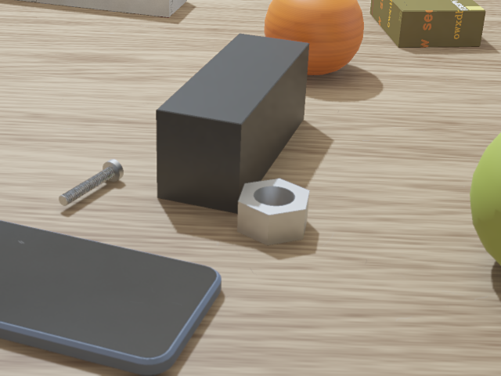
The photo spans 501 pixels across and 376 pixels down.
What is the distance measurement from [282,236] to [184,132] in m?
0.07

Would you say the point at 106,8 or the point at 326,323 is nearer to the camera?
the point at 326,323

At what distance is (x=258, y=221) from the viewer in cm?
42.4

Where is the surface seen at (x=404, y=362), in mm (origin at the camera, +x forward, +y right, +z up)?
(355, 60, -68)

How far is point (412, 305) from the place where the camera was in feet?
1.27

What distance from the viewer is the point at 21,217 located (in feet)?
1.45

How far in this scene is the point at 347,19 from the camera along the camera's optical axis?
0.59 meters

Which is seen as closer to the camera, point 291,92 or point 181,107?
point 181,107

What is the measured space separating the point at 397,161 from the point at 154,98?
6.50 inches

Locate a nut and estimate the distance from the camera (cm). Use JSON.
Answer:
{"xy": [272, 218], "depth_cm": 42.0}

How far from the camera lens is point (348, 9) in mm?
593

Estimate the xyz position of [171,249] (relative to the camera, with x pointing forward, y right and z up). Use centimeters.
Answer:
(42.1, -3.7, -2.9)

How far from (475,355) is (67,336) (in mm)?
161

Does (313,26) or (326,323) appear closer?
(326,323)

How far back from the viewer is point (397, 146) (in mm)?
530

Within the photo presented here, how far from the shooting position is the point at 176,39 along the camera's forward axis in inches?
26.78

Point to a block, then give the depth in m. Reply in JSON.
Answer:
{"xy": [230, 121], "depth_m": 0.430}

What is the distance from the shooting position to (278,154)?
1.674ft

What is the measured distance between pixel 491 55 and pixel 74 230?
0.38 m
